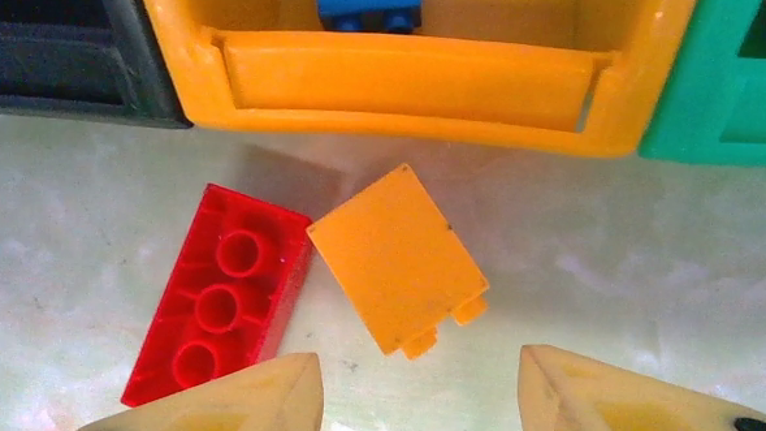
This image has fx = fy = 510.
The orange container at 581,55 has a depth from the camera of 118 mm.
The sideways and vertical offset from the gripper's axis to the orange container at 581,55 is 38 mm right and 48 mm up.
From the end effector fingertips to the red lego at 232,291 it is 69 mm.
In the tool frame, the up-or-down offset from the tool line to the green container at 740,102 is 38 mm up.
The left/right displacement of the green container at 740,102 relative to the tool tip is 75 mm right.
